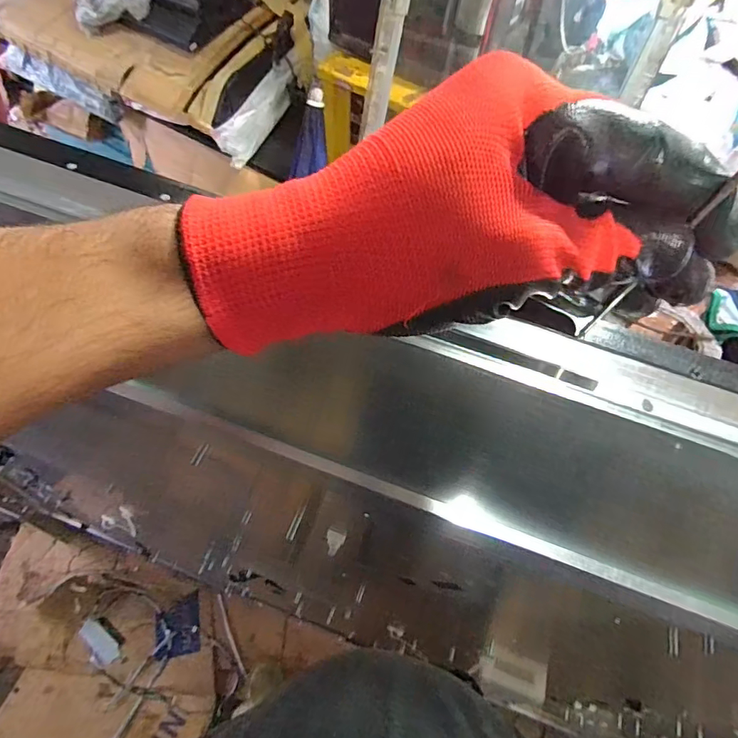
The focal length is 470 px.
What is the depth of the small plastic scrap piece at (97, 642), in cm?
124.6
